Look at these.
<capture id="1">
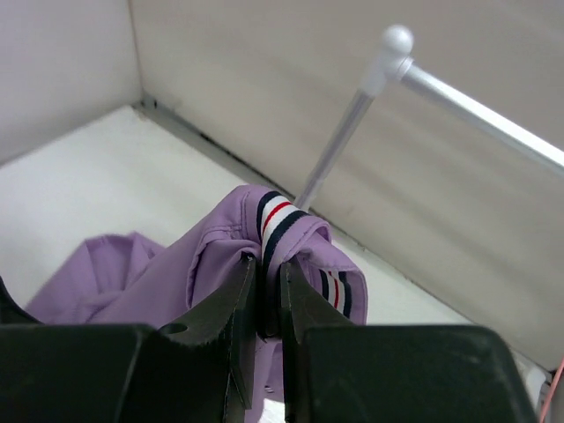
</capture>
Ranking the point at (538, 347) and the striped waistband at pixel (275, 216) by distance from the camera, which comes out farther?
The point at (538, 347).

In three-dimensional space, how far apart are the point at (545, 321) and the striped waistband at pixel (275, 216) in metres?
0.742 meters.

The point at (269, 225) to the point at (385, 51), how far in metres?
0.248 meters.

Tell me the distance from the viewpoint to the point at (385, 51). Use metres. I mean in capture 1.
0.316 meters.

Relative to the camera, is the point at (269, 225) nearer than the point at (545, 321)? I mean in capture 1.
Yep.

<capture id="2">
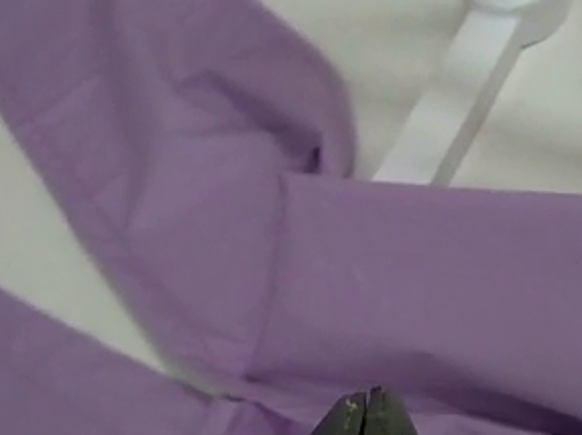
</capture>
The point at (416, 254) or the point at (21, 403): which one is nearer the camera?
The point at (416, 254).

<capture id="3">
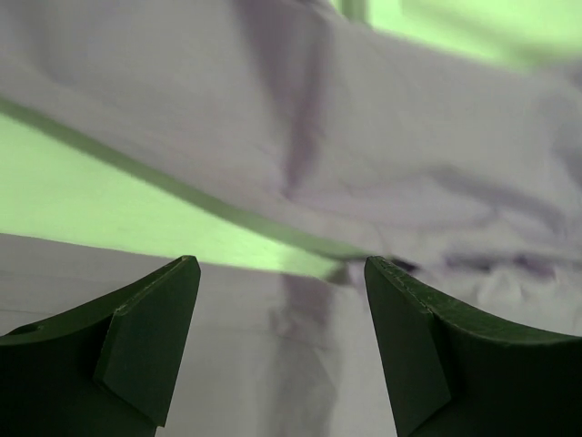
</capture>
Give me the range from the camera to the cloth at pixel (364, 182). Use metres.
0.243 meters.

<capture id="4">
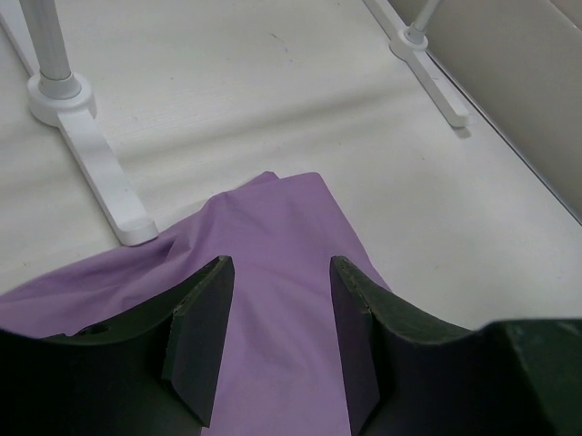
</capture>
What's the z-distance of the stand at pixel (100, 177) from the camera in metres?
0.324 meters.

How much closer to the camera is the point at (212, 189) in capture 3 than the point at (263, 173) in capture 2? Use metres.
0.243 meters.

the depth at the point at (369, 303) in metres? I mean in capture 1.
0.703 meters.

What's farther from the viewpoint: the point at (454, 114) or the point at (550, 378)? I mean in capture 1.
The point at (550, 378).

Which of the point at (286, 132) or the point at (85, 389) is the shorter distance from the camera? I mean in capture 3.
The point at (85, 389).

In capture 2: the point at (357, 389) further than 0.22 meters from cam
Yep.

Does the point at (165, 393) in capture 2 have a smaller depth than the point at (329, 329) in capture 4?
Nope.

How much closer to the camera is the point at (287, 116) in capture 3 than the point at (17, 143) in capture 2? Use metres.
0.354 meters.

